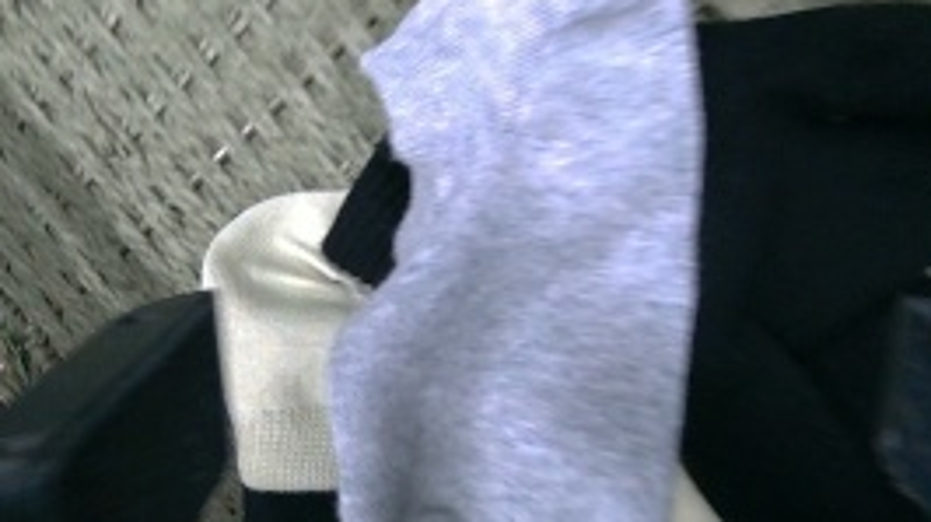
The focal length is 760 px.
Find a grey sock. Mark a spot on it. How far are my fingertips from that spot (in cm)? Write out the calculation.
Where the fingertips would meet: pixel (549, 324), depth ≈ 11.2 cm
Grey sock: pixel (509, 359), depth ≈ 14.7 cm
Ahead = object depth - fingertip depth = 14.7 - 11.2 = 3.5 cm
Right of the fingertips ≈ -0.5 cm
Down from the fingertips ≈ 0.9 cm
Straight-line distance = √(ahead² + right² + down²) = √(3.5² + (-0.5)² + 0.9²) = 3.6 cm
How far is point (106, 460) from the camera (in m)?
0.067
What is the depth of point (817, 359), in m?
0.158
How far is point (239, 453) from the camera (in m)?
0.161
